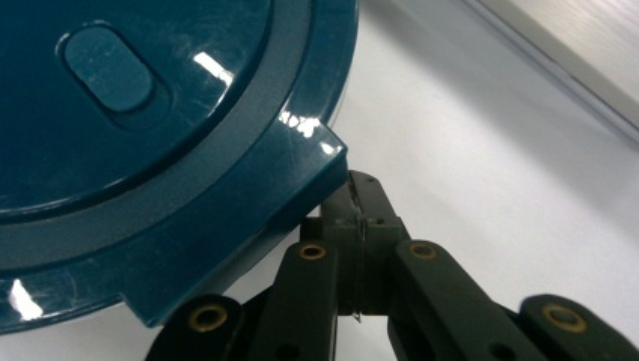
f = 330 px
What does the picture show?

A black gripper is at the edge of a shiny, dark teal round object that looks like a lid, on a white surface.

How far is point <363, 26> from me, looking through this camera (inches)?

6.4

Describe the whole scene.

A glossy, dark teal round object, probably a lid, fills the left side, with a raised oval on top and a tab at its edge. A black gripper with brass-colored rings at its joints reaches up from the bottom toward the tab. The surface below is white, and a pale object with a straight edge is in the top right corner.

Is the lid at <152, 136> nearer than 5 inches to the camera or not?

Yes

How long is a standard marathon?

About 42.2 kilometers

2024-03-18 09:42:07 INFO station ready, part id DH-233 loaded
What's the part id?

The part id is DH-233.

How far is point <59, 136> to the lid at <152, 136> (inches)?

0.7

